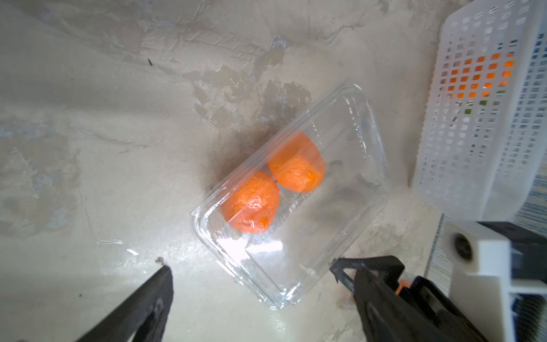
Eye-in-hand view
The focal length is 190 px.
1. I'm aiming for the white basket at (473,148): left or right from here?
right
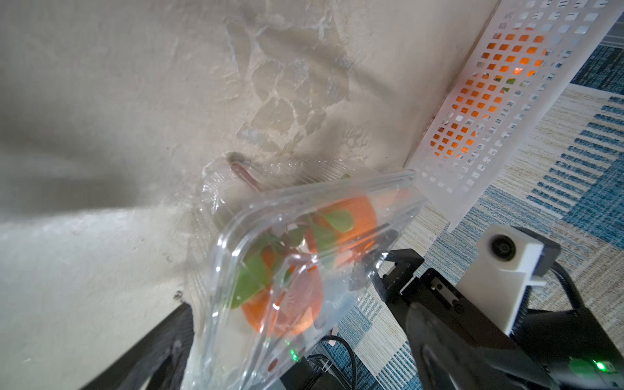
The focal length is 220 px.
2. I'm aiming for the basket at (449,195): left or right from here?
right
